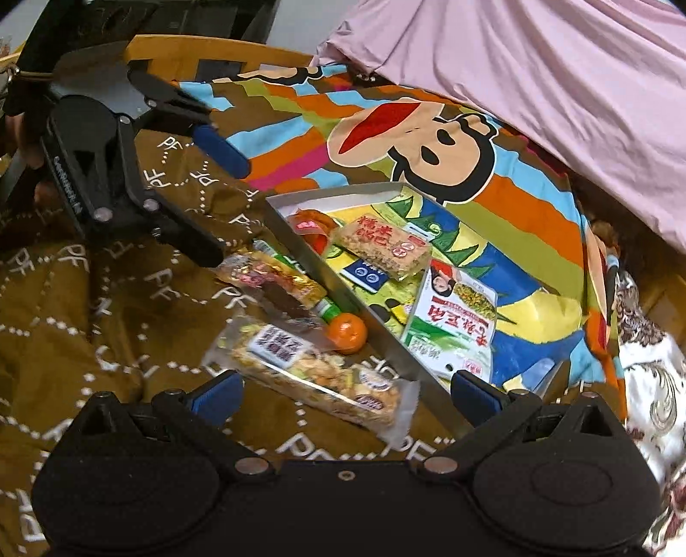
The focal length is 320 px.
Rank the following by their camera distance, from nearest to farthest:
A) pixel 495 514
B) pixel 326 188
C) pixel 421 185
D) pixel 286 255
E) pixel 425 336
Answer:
1. pixel 495 514
2. pixel 425 336
3. pixel 286 255
4. pixel 326 188
5. pixel 421 185

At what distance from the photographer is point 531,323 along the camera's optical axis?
34.8cm

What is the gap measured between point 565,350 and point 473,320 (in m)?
0.11

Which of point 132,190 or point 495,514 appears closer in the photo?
point 495,514

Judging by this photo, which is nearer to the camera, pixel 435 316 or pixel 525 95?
pixel 435 316

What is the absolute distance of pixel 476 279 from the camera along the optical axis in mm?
376

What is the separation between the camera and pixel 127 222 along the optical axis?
0.376ft

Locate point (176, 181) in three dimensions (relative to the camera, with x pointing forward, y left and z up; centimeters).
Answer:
(35.6, 21.0, 12.5)

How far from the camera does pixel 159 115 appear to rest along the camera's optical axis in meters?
0.17

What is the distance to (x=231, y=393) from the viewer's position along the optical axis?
0.368ft

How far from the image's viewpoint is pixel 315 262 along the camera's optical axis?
31.4 centimetres

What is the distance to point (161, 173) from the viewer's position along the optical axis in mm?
349

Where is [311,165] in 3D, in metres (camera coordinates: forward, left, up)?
(0.504, 0.052, 0.186)

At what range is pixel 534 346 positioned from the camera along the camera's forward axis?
1.034 ft

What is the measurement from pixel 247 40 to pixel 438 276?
1710 mm

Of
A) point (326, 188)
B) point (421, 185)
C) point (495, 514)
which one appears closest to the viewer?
point (495, 514)

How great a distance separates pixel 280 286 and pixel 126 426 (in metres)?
0.21

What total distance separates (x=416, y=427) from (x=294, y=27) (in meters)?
1.60

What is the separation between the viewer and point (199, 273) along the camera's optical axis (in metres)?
0.27

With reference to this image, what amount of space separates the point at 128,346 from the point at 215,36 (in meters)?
2.17

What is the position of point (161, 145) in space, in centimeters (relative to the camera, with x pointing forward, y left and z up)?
(36.7, 24.9, 18.6)

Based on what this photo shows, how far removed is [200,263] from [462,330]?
239 millimetres

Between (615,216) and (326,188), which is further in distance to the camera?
(615,216)
